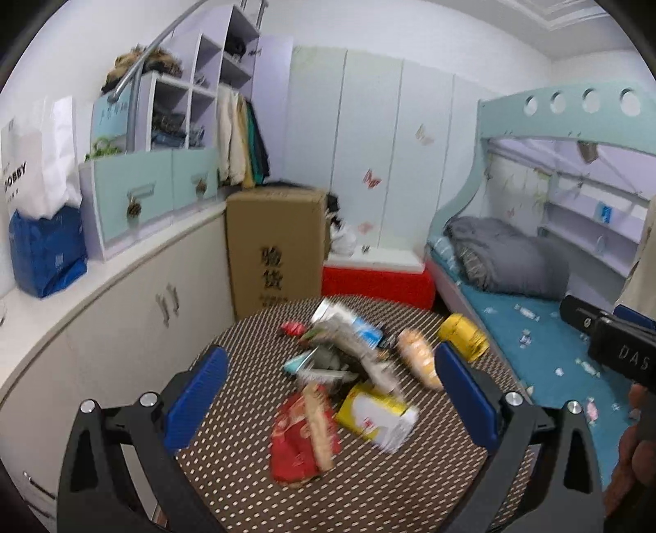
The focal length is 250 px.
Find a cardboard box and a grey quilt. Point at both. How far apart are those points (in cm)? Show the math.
Cardboard box: at (276, 228), depth ~ 108.8 cm
Grey quilt: at (502, 260), depth ~ 119.7 cm
Offset across the image ~ 122.7 cm
Depth offset = 119.7 - 108.8 = 10.9 cm
Total distance = sqrt(offset across the image**2 + depth offset**2) = sqrt(122.7**2 + 10.9**2) = 123.2 cm
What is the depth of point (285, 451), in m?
0.230
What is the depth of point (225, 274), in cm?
117.0
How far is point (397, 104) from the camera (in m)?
1.408
